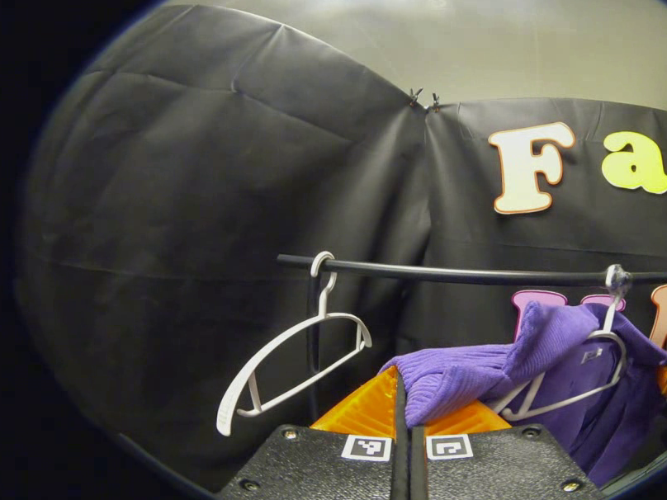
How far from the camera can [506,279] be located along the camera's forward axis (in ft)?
0.738

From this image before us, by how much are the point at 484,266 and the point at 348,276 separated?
1.212ft

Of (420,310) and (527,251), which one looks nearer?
(527,251)

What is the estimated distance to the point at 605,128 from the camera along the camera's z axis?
1.209 feet

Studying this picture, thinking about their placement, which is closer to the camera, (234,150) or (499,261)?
(234,150)

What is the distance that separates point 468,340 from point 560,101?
935mm

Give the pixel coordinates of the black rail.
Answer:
[509, 275]

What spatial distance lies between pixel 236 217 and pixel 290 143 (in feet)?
0.665

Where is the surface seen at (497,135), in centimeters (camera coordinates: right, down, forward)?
(48.2, -41.4, 63.1)

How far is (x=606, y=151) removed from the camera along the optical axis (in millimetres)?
373

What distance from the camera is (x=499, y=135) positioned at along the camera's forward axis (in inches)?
24.67

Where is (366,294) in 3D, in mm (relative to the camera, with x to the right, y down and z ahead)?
(79, 126, 639)

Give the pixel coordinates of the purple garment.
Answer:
(461, 375)

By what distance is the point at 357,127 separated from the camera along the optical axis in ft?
2.047

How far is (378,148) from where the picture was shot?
0.678 meters

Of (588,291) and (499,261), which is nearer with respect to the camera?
(588,291)

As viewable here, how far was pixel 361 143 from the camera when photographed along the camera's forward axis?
636 millimetres

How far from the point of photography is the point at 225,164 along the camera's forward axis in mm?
422

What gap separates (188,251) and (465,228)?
0.687m

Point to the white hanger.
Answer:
(584,372)
